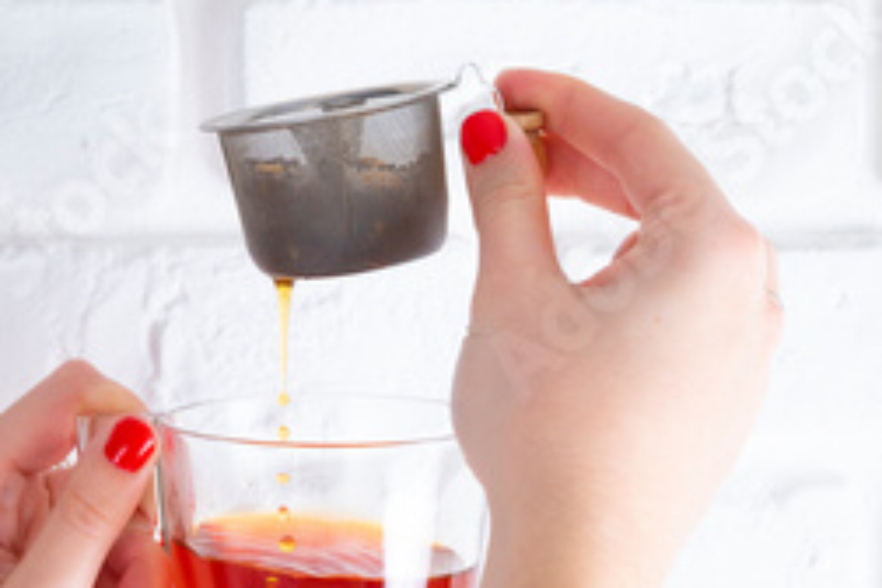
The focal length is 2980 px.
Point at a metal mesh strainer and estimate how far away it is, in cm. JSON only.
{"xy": [337, 180], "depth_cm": 80.6}
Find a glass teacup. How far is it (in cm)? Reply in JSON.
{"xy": [320, 551], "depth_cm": 81.0}
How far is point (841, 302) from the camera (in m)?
0.926
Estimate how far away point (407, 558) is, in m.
0.810
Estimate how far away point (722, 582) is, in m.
0.928
